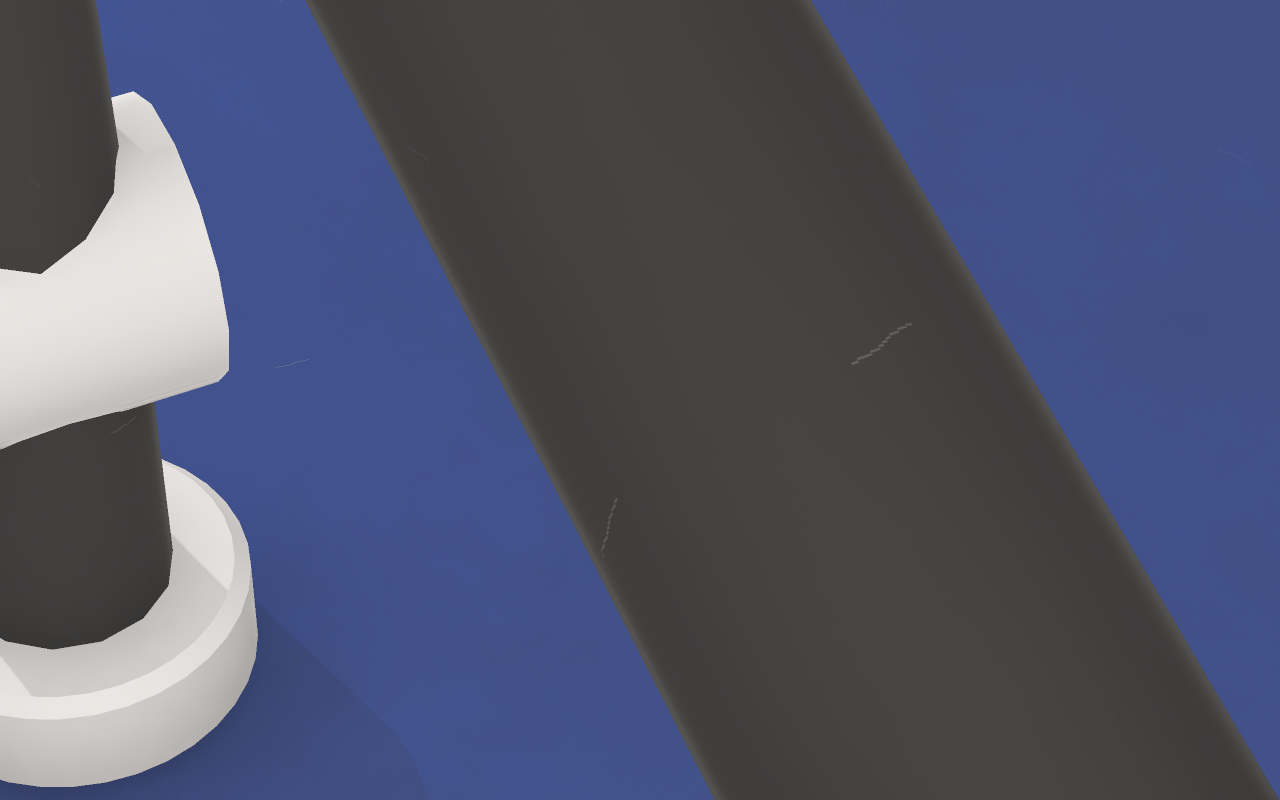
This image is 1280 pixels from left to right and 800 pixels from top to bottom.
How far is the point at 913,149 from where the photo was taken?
1079 mm

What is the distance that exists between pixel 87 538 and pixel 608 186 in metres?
0.48

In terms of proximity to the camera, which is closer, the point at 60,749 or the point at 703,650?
the point at 703,650

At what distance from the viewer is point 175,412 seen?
99.4 centimetres

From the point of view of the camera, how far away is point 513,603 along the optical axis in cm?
94.4

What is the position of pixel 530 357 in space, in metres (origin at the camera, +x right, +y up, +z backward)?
(-0.013, 0.005, -0.410)

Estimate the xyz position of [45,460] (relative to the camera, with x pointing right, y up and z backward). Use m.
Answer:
(-0.143, -0.015, -0.837)

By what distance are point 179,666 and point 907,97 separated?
33.6cm

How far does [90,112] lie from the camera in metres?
0.79

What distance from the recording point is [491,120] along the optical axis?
1.351 ft

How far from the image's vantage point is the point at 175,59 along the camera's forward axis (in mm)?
1106

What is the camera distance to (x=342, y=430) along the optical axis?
99.0 centimetres

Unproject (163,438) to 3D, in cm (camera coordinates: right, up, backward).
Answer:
(-13.5, -1.1, -98.7)

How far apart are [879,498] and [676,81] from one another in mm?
58

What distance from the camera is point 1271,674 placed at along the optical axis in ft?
3.05

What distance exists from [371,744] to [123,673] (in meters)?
0.07

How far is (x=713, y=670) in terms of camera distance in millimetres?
389

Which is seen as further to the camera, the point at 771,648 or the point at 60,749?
the point at 60,749

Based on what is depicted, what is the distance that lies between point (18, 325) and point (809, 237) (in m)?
0.43

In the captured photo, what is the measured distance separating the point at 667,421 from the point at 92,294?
0.43 meters
